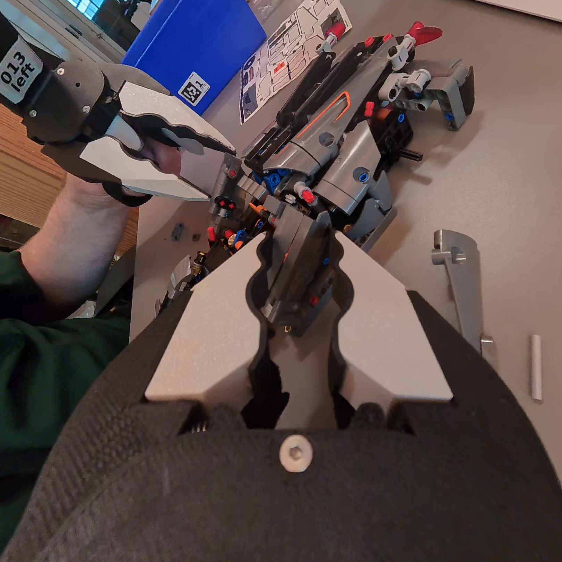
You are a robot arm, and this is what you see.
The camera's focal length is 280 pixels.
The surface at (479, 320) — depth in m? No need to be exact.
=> Roughly 0.12 m from the viewpoint.
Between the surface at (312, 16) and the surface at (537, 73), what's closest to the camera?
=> It looks like the surface at (537, 73) is nearer.
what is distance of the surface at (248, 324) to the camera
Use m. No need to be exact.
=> I'd say 0.08 m.
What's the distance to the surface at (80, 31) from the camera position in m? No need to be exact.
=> I'd estimate 4.17 m.
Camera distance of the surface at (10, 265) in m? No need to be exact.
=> The depth is 0.36 m.
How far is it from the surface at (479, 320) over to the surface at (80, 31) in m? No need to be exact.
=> 6.38 m or so.
